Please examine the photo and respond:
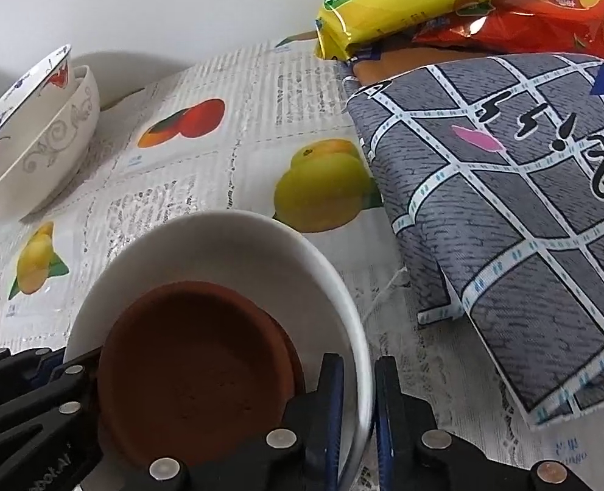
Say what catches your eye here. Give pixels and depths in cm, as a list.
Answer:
- folded grey checked cloth (582,234): 12.0 cm
- brown dish (193,374): 12.4 cm

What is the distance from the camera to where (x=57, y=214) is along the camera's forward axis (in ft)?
0.920

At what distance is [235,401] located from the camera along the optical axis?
4.66 inches

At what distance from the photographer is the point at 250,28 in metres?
0.349

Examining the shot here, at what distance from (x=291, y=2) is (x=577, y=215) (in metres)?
0.338

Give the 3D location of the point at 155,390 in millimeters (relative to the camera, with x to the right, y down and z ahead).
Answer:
(-55, 51, 122)

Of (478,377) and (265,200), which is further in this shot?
(265,200)

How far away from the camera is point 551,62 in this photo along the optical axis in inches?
6.21

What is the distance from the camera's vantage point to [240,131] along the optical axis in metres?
0.265

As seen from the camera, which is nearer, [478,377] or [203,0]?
[478,377]

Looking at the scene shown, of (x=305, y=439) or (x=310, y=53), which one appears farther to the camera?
(x=310, y=53)

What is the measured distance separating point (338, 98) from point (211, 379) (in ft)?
0.696

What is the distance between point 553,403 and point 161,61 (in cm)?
44.9

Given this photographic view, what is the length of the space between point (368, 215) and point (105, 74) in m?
0.376

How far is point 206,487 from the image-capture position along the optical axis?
0.065m

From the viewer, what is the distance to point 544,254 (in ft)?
0.321

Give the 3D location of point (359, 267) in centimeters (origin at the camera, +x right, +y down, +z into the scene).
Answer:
(2.8, 1.0, 17.9)

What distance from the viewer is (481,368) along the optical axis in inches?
5.29
